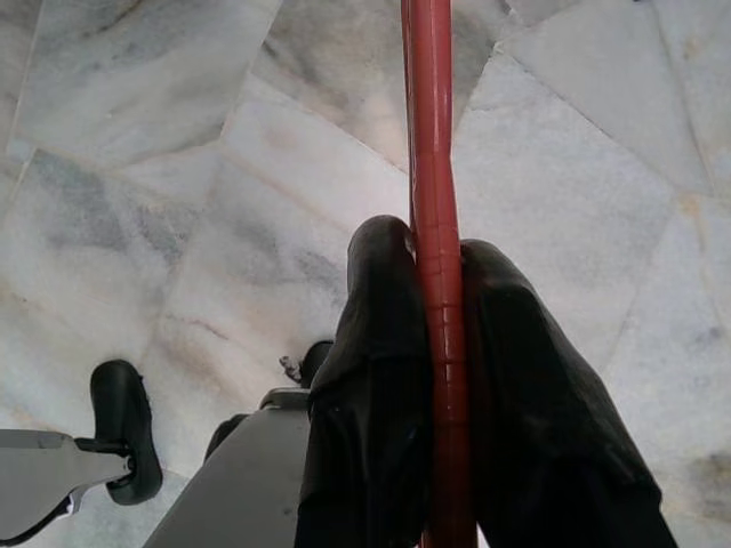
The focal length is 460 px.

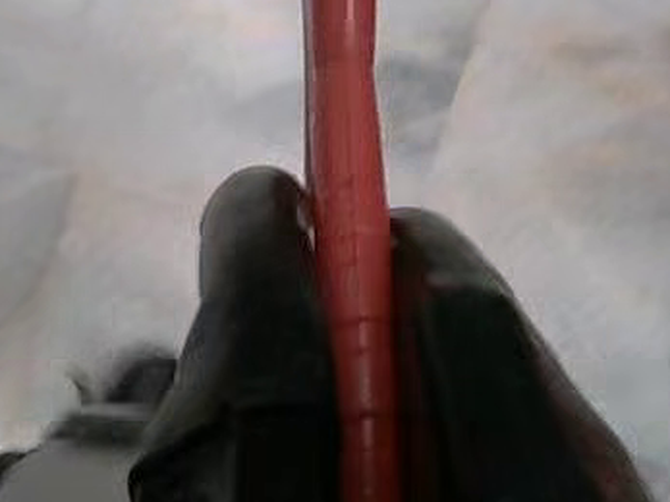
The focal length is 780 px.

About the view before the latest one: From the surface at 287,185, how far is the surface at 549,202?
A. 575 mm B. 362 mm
B
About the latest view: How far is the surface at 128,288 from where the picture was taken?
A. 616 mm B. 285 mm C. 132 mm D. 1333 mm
A
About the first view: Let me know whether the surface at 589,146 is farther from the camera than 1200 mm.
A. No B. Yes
A
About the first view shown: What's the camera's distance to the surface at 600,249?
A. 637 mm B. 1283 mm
A
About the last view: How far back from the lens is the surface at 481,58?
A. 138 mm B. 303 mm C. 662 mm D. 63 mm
C
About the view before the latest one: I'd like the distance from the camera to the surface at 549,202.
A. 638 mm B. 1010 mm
A
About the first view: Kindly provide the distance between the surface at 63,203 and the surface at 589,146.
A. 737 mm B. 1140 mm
A
